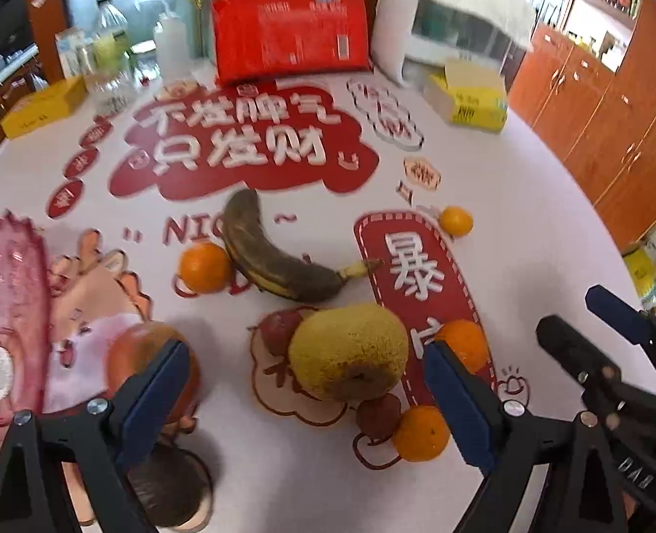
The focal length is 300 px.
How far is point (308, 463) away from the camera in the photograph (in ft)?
0.571

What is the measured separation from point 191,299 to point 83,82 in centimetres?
54.8

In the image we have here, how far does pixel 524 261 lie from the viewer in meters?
0.305

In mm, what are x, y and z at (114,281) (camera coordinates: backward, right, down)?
(-216, -185, 14)

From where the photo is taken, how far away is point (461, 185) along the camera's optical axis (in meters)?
0.355

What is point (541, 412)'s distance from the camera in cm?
21.1

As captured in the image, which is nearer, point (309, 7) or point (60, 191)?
point (60, 191)

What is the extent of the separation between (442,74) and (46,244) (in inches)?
25.40

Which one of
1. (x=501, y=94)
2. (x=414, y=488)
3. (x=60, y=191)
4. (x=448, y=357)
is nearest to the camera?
(x=448, y=357)

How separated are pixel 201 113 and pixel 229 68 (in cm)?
10.0

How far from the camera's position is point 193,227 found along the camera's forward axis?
0.848ft

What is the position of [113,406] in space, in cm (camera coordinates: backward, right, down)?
(-6.4, -6.0, 4.1)

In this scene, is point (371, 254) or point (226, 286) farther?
point (371, 254)

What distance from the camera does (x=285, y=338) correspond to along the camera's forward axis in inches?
7.64

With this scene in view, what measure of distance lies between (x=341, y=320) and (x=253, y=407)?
0.092 metres

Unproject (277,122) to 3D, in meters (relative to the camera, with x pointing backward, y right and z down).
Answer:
(-0.366, -0.064, -0.191)

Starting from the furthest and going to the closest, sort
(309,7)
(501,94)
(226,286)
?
(501,94) → (309,7) → (226,286)

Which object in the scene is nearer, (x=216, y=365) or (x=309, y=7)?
(x=216, y=365)

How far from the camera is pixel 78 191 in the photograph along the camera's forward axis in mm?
260

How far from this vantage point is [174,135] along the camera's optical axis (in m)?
0.329

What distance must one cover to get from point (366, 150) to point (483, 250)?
0.604 ft

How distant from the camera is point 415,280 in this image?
266 mm

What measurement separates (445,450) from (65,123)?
0.682 m
